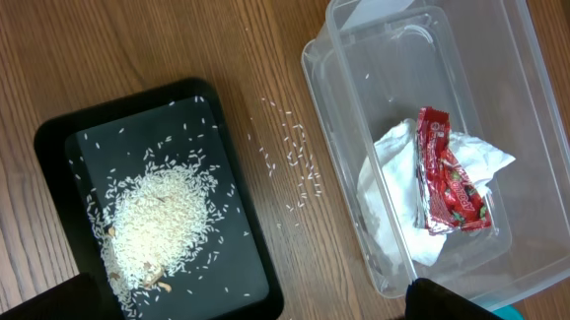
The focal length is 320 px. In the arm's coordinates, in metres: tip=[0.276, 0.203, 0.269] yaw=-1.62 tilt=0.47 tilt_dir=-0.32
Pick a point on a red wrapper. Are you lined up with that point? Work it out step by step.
Red wrapper: pixel (453, 208)
Spot straight below the gripper: (222, 206)
Gap right in the image ≈ 0.237 m
Gap up in the image ≈ 0.004 m
Image right, in the arm's axes = (cos(yaw), sin(yaw)) = (cos(-1.62), sin(-1.62)) = (-0.049, -0.999)
Image up, in the arm's axes = (-sin(yaw), cos(yaw)) = (0.999, -0.049)
Move = gap right × image right + gap up × image up = 0.237 × (-0.049, -0.999) + 0.004 × (0.999, -0.049) = (-0.008, -0.237) m
Target = tip + move = (0.276, 0.203) + (-0.008, -0.237) = (0.268, -0.034) m
Distance to move = √((-0.008)² + (-0.237)²) = 0.237 m
Lined up (within 0.02 m)? 0.237 ≥ 0.02, so no
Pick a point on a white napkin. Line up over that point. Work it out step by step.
White napkin: pixel (478, 156)
Spot straight below the gripper: (222, 206)
Gap right in the image ≈ 0.274 m
Gap up in the image ≈ 0.060 m
Image right, in the arm's axes = (cos(yaw), sin(yaw)) = (cos(-1.62), sin(-1.62)) = (-0.049, -0.999)
Image up, in the arm's axes = (-sin(yaw), cos(yaw)) = (0.999, -0.049)
Move = gap right × image right + gap up × image up = 0.274 × (-0.049, -0.999) + 0.060 × (0.999, -0.049) = (0.047, -0.277) m
Target = tip + move = (0.276, 0.203) + (0.047, -0.277) = (0.323, -0.074) m
Distance to move = √(0.047² + (-0.277)²) = 0.281 m
Already lined up (within 0.02 m)? 0.281 ≥ 0.02, so no
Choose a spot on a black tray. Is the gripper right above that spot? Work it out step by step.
Black tray: pixel (213, 314)
Spot straight below the gripper: (222, 206)
Gap right in the image ≈ -0.009 m
Gap up in the image ≈ -0.126 m
Image right, in the arm's axes = (cos(yaw), sin(yaw)) = (cos(-1.62), sin(-1.62)) = (-0.049, -0.999)
Image up, in the arm's axes = (-sin(yaw), cos(yaw)) = (0.999, -0.049)
Move = gap right × image right + gap up × image up = -0.009 × (-0.049, -0.999) + (-0.126) × (0.999, -0.049) = (-0.125, 0.015) m
Target = tip + move = (0.276, 0.203) + (-0.125, 0.015) = (0.151, 0.218) m
Distance to move = √((-0.125)² + 0.015²) = 0.126 m
Lined up (within 0.02 m)? 0.126 ≥ 0.02, so no
